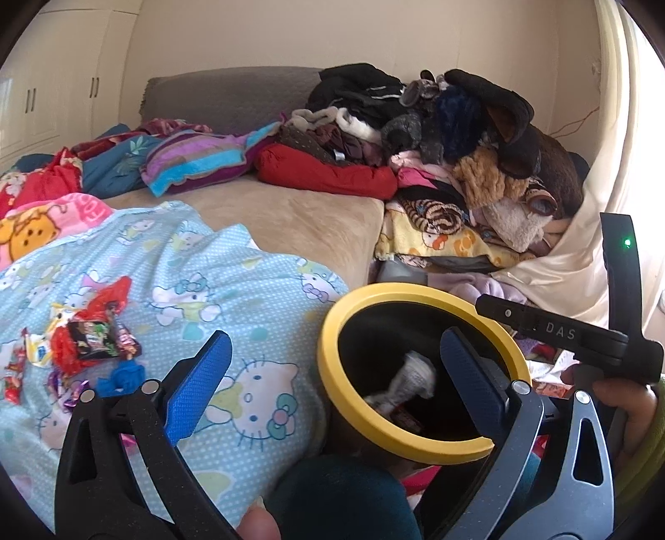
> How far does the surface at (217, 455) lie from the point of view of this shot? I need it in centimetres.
15.4
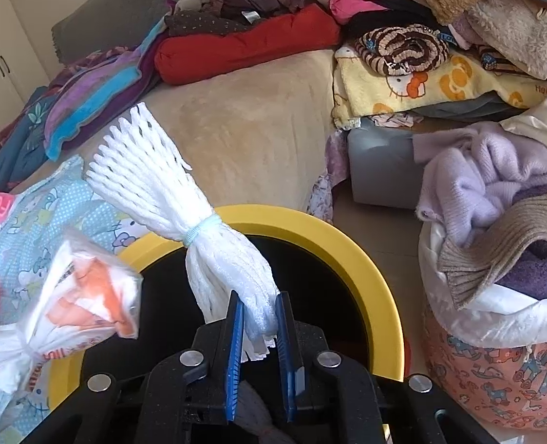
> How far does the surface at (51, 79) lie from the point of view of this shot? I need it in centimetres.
217.3
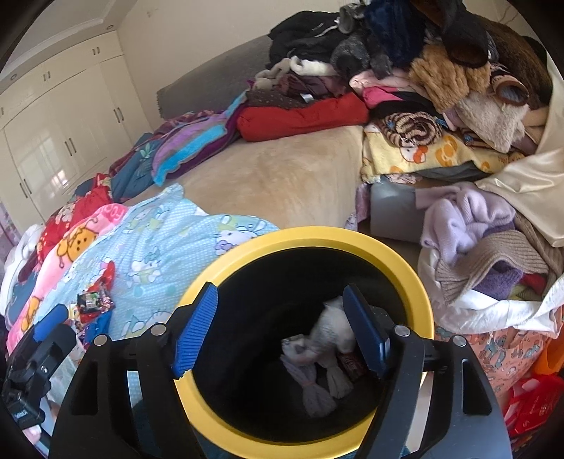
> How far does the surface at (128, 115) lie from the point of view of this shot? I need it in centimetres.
211.2
